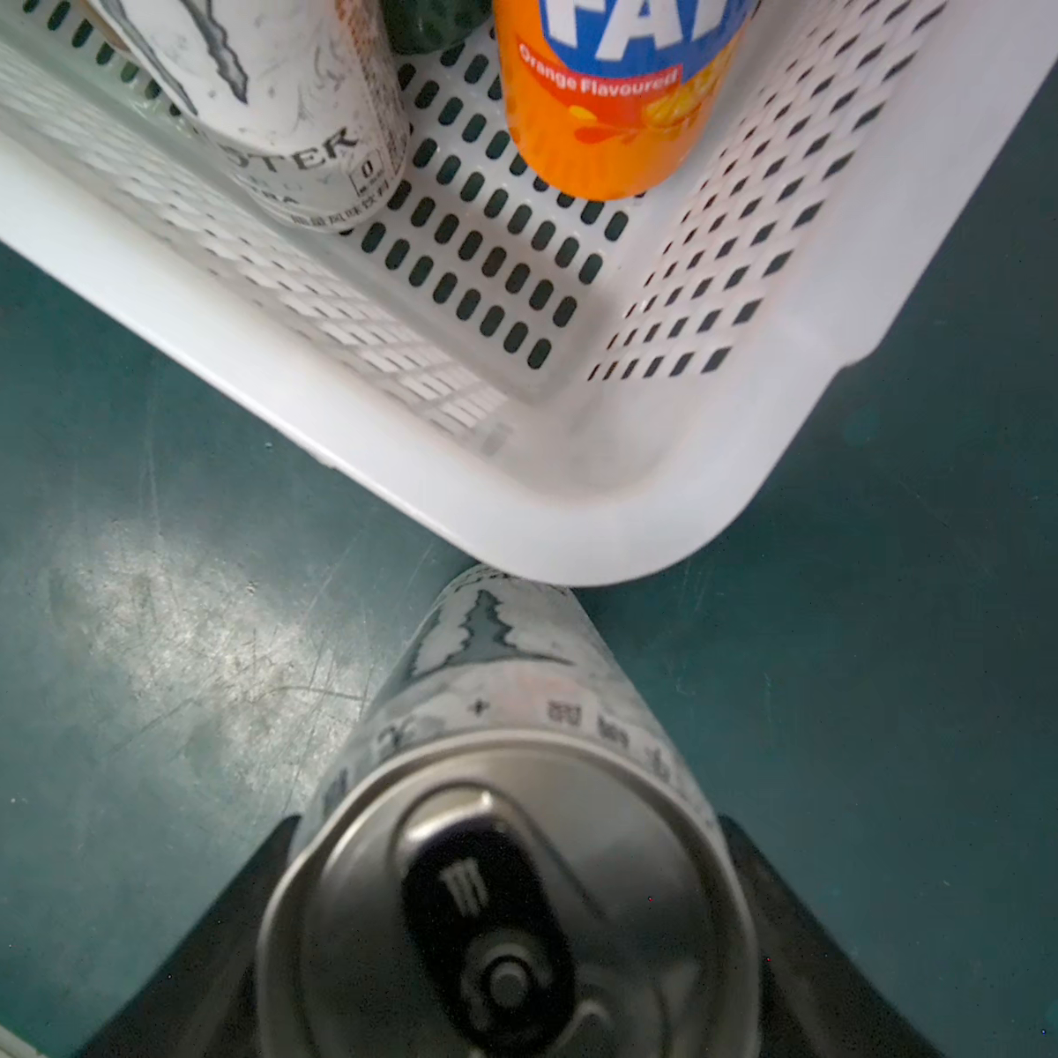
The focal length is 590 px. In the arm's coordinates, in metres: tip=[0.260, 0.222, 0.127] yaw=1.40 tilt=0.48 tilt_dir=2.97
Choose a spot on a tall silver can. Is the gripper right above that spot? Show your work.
Tall silver can: at (507, 905)
Where the gripper would land: (495, 856)
Error right in the image ≈ 0.001 m
Error up in the image ≈ 0.011 m, ignoring height (the point only appears below the landing spot because of the viewpoint)
Image right, in the arm's axes = (cos(yaw), sin(yaw)) = (cos(1.40), sin(1.40)) = (0.170, 0.985)
Image up, in the arm's axes = (-sin(yaw), cos(yaw)) = (-0.985, 0.170)
Move = error right × image right + error up × image up = 0.001 × (0.170, 0.985) + 0.011 × (-0.985, 0.170) = (-0.011, 0.003) m
New position = tip + move = (0.260, 0.222) + (-0.011, 0.003) = (0.249, 0.225) m
Distance to move = √((-0.011)² + 0.003²) = 0.011 m
Lined up (within 0.02 m)? 0.011 < 0.02, so yes
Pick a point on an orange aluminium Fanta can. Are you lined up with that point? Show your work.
Orange aluminium Fanta can: at (613, 71)
Where the gripper would land: (495, 856)
Error right in the image ≈ 0.026 m
Error up in the image ≈ 0.148 m
Image right, in the arm's axes = (cos(yaw), sin(yaw)) = (cos(1.40), sin(1.40)) = (0.170, 0.985)
Image up, in the arm's axes = (-sin(yaw), cos(yaw)) = (-0.985, 0.170)
Move = error right × image right + error up × image up = 0.026 × (0.170, 0.985) + 0.148 × (-0.985, 0.170) = (-0.141, 0.051) m
New position = tip + move = (0.260, 0.222) + (-0.141, 0.051) = (0.119, 0.273) m
Distance to move = √((-0.141)² + 0.051²) = 0.150 m
Lined up (within 0.02 m)? 0.150 ≥ 0.02, so no
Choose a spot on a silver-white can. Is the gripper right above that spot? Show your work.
Silver-white can: at (278, 71)
Where the gripper would land: (495, 856)
Error right in the image ≈ -0.048 m
Error up in the image ≈ 0.141 m
Image right, in the arm's axes = (cos(yaw), sin(yaw)) = (cos(1.40), sin(1.40)) = (0.170, 0.985)
Image up, in the arm's axes = (-sin(yaw), cos(yaw)) = (-0.985, 0.170)
Move = error right × image right + error up × image up = -0.048 × (0.170, 0.985) + 0.141 × (-0.985, 0.170) = (-0.147, -0.023) m
New position = tip + move = (0.260, 0.222) + (-0.147, -0.023) = (0.113, 0.199) m
Distance to move = √((-0.147)² + (-0.023)²) = 0.149 m
Lined up (within 0.02 m)? 0.149 ≥ 0.02, so no
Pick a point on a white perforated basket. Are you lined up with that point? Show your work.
White perforated basket: at (555, 365)
Where the gripper would land: (495, 856)
Error right in the image ≈ 0.020 m
Error up in the image ≈ 0.102 m
Image right, in the arm's axes = (cos(yaw), sin(yaw)) = (cos(1.40), sin(1.40)) = (0.170, 0.985)
Image up, in the arm's axes = (-sin(yaw), cos(yaw)) = (-0.985, 0.170)
Move = error right × image right + error up × image up = 0.020 × (0.170, 0.985) + 0.102 × (-0.985, 0.170) = (-0.097, 0.037) m
New position = tip + move = (0.260, 0.222) + (-0.097, 0.037) = (0.163, 0.259) m
Distance to move = √((-0.097)² + 0.037²) = 0.104 m
Lined up (within 0.02 m)? 0.104 ≥ 0.02, so no
